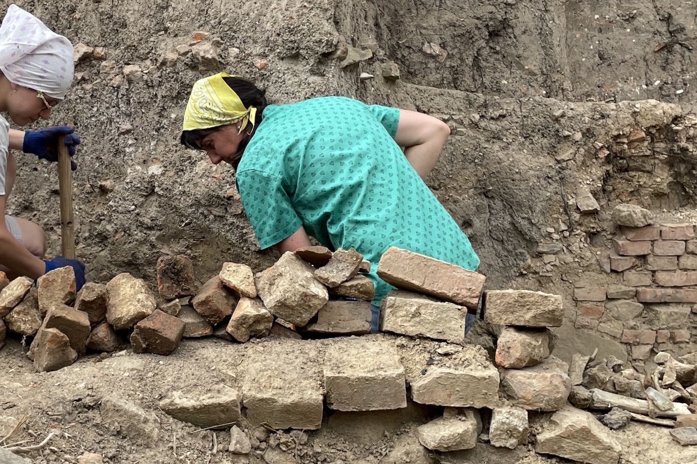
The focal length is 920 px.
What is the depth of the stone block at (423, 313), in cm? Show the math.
Opposite edges: (380, 308), (465, 325)
Real span ≈ 28.2 cm
Span in pixels = √((465 - 380)² + (325 - 308)²) = 87 px
Distance = focal length × real span / span in pixels = 920 × 28.2 / 87 = 298.2 cm
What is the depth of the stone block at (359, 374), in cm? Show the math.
Opposite edges: (323, 373), (405, 373)
Real span ≈ 25.4 cm
Span in pixels = 405 - 323 = 82 px
Distance = focal length × real span / span in pixels = 920 × 25.4 / 82 = 285.0 cm
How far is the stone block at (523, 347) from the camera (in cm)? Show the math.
Opposite edges: (496, 347), (550, 347)
Real span ≈ 17.7 cm
Span in pixels = 550 - 496 = 54 px
Distance = focal length × real span / span in pixels = 920 × 17.7 / 54 = 301.6 cm
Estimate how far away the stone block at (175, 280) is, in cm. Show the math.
Opposite edges: (171, 254), (171, 300)
Real span ≈ 16.3 cm
Span in pixels = 300 - 254 = 46 px
Distance = focal length × real span / span in pixels = 920 × 16.3 / 46 = 326.0 cm
